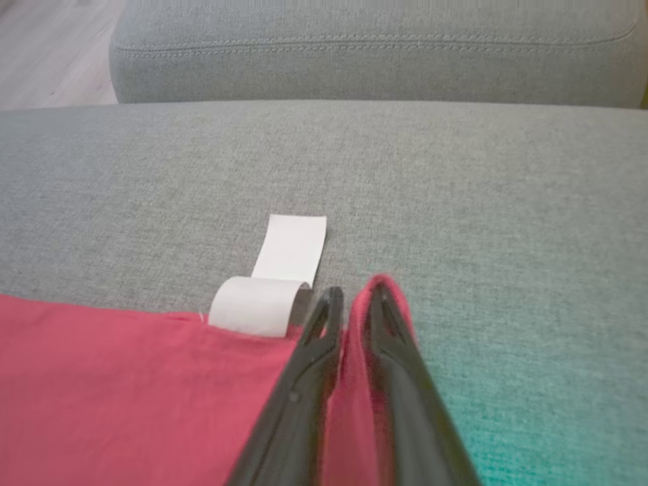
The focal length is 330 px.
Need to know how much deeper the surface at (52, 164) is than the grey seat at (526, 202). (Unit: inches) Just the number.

2.7

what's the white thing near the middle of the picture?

it looks like a white fabric label or tag, curled over at the edge of the cloth.

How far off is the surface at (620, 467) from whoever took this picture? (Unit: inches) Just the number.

3.0

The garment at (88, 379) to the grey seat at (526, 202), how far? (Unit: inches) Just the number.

6.8

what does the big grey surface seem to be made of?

woven upholstery fabric

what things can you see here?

a reddish-pink cloth, a white tag, a grey cushioned seat, gripper fingers, a bit of pale floor

